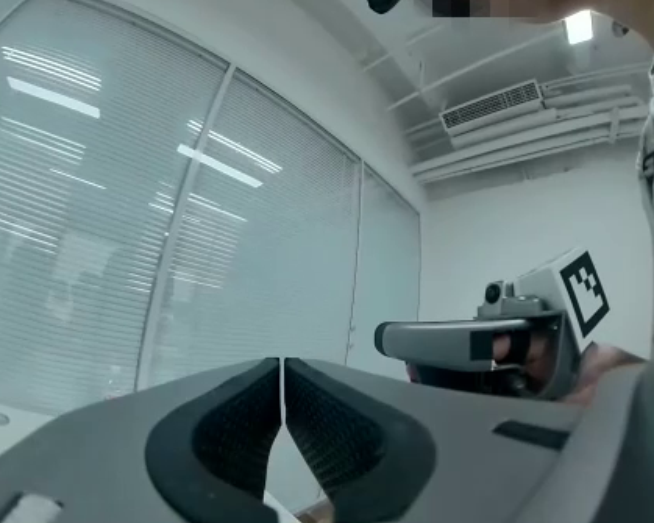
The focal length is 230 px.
Between the spot at (184, 160) and the spot at (131, 242), how far is it in m? Reply in plain English. Answer: ~0.38 metres
Where along the depth axis is the spot at (417, 306), counting from the camera in m? Reply in plain English. Answer: Its depth is about 2.12 metres.
For this photo, is the spot at (78, 377) or the spot at (184, 160) closer to the camera? Reply in plain English. Answer: That would be the spot at (78, 377).
From where this photo was taken, how far away is the spot at (328, 238) in m? Reply in plain English. Answer: Close to 1.31 metres.
Please tell me the depth of the spot at (131, 242) as seen from the camera. Report lengths in m. Reply in plain English. Answer: About 0.61 metres.
Need the closer of the spot at (295, 81) and the spot at (376, 239) to the camera. Reply in plain English. Answer: That would be the spot at (295, 81).
